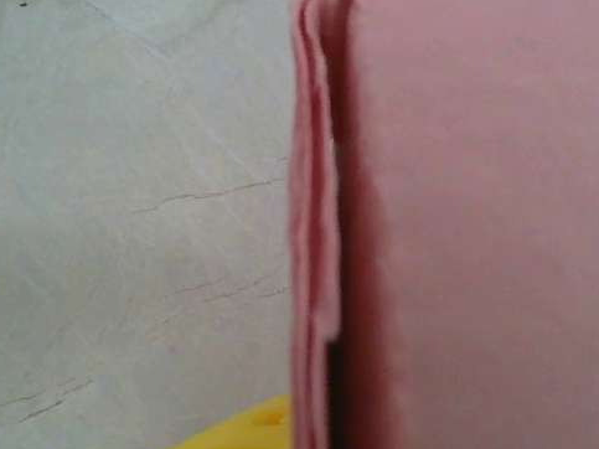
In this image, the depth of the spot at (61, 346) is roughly 12 centimeters.
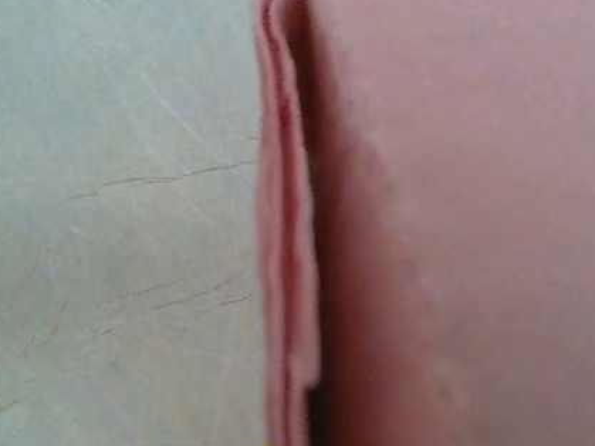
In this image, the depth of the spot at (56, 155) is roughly 13 centimeters.
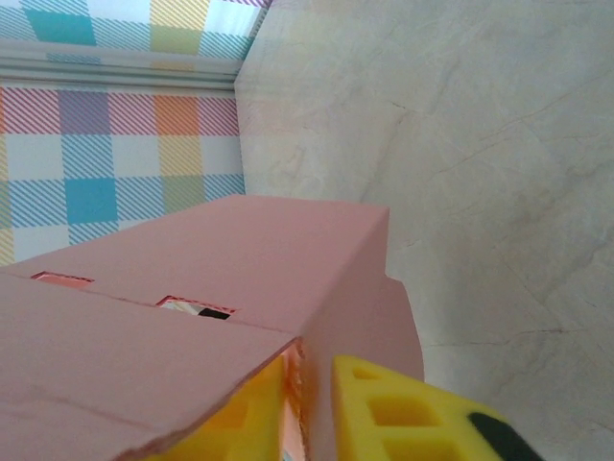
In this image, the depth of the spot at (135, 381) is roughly 6 centimeters.
